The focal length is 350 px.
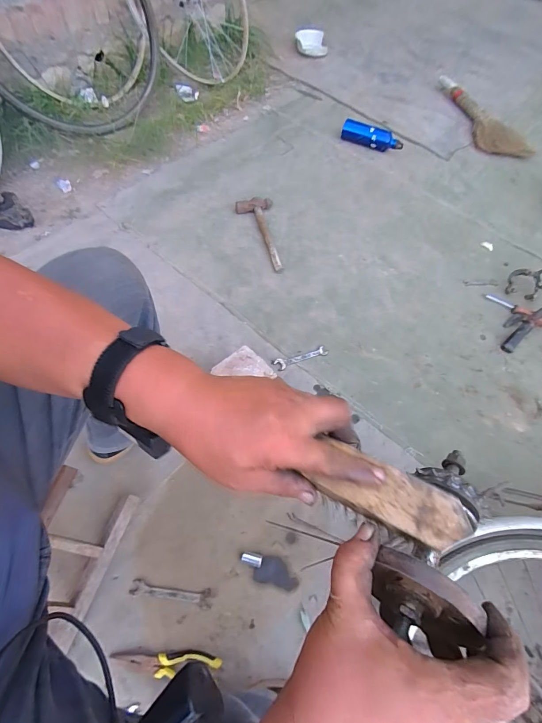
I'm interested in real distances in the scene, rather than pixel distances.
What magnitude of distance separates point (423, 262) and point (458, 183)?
42.4cm

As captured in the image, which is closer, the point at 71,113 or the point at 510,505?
the point at 510,505

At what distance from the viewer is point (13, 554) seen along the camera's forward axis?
0.291 m

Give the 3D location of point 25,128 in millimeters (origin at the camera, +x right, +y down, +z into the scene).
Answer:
(-846, -804, 1203)

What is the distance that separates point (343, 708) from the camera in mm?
190

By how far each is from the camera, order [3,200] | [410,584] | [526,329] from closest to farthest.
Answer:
[410,584], [526,329], [3,200]

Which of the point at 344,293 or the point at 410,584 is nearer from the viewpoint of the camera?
the point at 410,584

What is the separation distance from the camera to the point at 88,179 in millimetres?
1226

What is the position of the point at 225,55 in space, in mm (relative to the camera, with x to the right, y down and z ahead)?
(-209, -1413, 1612)

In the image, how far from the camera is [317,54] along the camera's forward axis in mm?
1622

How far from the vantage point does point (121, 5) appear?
1.370 meters

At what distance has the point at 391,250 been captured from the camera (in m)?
1.125

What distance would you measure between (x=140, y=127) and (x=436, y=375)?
4.482 feet

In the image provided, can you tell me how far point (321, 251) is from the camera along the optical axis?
1118mm

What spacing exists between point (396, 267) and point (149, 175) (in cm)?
92.2

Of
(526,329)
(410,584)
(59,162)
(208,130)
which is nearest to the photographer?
(410,584)

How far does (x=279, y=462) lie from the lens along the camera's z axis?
0.241 meters

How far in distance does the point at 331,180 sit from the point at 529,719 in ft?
4.755

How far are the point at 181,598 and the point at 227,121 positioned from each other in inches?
63.90

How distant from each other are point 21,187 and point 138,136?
17.53 inches

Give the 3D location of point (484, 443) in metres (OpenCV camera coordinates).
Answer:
(0.519, 0.199, 0.847)

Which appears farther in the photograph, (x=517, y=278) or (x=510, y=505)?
(x=517, y=278)

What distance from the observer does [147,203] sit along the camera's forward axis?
118.0cm
